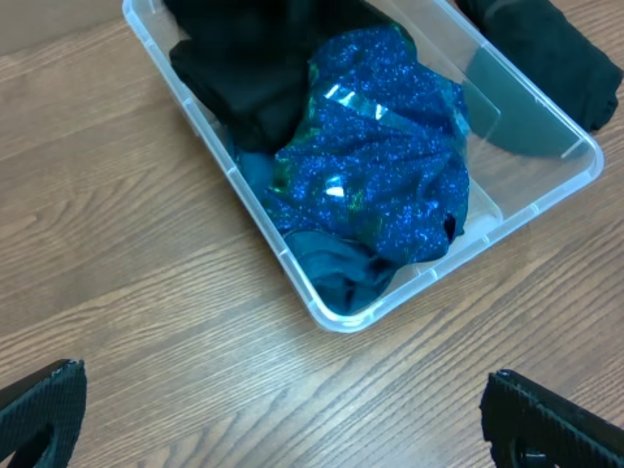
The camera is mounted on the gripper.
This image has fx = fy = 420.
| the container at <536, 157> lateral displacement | 23.1 centimeters to the right |
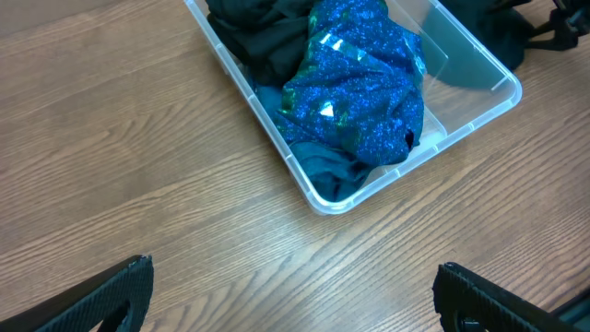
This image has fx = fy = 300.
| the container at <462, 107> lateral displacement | 22.7 centimeters to the right |
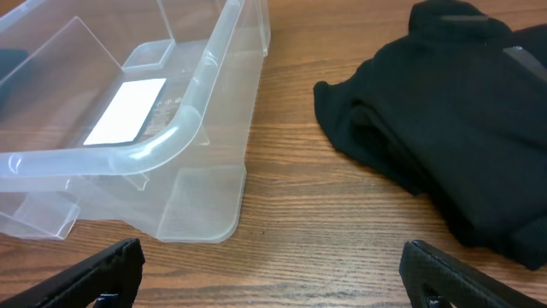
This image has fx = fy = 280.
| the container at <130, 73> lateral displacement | 22.5 centimeters to the left |
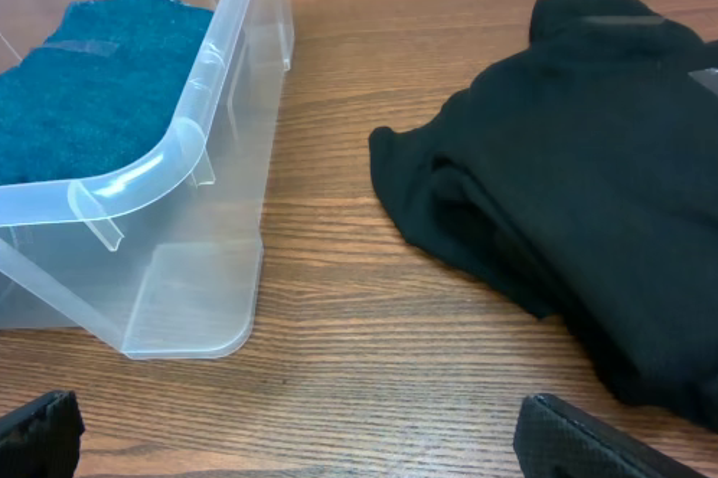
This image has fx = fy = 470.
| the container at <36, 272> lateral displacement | 9.9 centimeters to the left |
